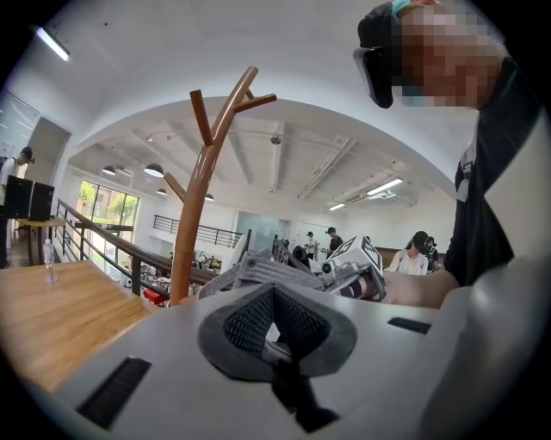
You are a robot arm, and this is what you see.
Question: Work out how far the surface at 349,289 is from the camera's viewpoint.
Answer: Somewhere near 176 millimeters.

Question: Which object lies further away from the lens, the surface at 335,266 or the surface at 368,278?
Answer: The surface at 335,266 is farther.

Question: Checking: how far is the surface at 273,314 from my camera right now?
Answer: 92 millimeters from the camera.

